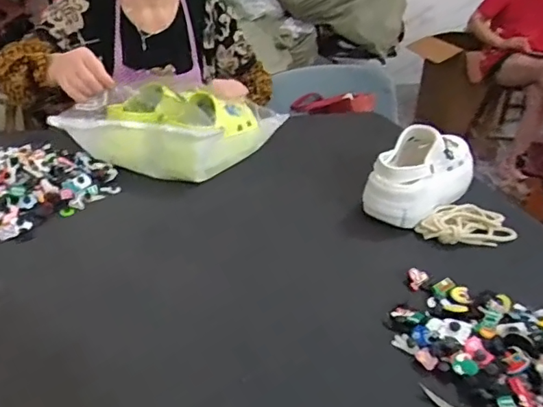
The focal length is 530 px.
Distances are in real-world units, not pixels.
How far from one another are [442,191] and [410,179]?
89 mm

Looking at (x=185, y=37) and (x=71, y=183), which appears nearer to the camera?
(x=71, y=183)

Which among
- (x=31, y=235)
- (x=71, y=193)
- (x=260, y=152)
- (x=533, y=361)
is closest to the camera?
(x=533, y=361)

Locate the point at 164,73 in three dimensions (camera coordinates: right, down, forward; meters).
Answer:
(-0.240, -0.291, 1.178)

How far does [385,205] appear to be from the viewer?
0.751m

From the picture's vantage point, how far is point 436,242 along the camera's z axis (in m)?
0.746

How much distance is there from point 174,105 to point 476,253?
0.524 metres

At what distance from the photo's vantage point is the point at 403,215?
2.456 feet

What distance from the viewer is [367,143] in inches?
34.69

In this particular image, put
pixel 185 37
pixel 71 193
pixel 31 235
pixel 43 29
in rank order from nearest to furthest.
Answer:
pixel 31 235
pixel 71 193
pixel 43 29
pixel 185 37

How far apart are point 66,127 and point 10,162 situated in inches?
4.47

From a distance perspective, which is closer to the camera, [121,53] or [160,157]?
[160,157]

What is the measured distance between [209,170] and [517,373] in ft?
1.760

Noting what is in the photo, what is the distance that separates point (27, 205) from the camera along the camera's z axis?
75.3cm

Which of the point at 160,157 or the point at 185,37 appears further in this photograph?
the point at 185,37

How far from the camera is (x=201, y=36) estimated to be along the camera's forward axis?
4.048 feet

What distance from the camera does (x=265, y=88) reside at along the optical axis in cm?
126.3

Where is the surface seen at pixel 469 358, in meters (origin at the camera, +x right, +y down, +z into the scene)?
(0.194, 0.152, 0.515)

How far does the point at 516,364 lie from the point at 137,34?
3.302 ft

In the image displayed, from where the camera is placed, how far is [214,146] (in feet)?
2.775

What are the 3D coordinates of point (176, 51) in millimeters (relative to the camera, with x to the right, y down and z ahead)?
(-223, -358, 1234)

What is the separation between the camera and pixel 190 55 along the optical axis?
123.8cm

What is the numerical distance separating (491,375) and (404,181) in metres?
0.314
